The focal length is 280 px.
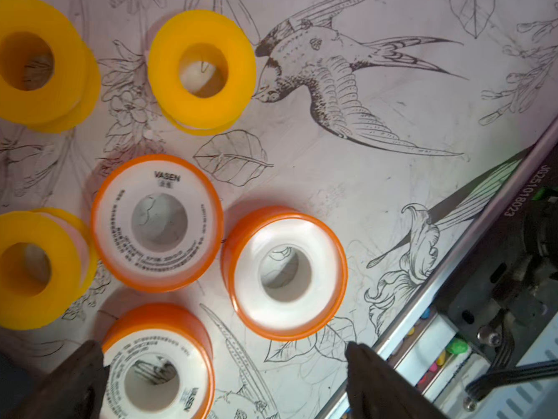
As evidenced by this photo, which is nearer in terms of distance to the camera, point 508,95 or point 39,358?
point 39,358

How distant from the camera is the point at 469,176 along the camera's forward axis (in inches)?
8.82

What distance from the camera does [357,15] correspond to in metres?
0.189

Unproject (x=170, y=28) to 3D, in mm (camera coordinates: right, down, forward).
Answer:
(-56, -88, 135)

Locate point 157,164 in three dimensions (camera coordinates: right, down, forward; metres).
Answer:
(-0.065, -0.022, 0.140)

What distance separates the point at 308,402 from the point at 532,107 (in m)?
0.250

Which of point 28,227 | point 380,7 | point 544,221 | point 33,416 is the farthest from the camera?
point 544,221

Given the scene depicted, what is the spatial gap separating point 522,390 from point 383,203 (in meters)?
0.170

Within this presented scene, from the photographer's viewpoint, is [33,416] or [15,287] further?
[15,287]

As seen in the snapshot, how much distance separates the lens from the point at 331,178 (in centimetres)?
19.4

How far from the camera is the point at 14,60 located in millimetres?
125

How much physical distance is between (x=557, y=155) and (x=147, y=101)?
0.282 metres

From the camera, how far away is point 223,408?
0.612 feet

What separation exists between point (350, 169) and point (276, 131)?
5.5 cm

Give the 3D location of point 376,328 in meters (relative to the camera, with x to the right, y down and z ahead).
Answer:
(0.065, 0.077, 0.213)

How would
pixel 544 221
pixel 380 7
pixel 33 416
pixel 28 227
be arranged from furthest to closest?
pixel 544 221, pixel 380 7, pixel 28 227, pixel 33 416

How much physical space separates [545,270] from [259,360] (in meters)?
0.198

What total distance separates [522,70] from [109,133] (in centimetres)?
28.3

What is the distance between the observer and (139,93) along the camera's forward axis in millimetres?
154

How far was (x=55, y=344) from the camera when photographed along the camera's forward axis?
0.498ft

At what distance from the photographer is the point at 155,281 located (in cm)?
14.4

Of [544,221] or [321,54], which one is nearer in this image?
[321,54]

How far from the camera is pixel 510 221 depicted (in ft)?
0.737
